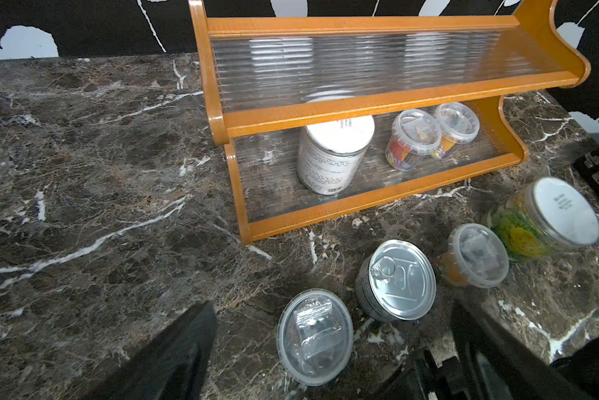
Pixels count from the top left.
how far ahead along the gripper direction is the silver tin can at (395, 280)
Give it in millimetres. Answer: 123 mm.
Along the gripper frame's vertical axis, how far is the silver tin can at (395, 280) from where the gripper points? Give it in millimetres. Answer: 124 mm down.
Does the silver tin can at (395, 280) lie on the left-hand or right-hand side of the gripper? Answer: Right.
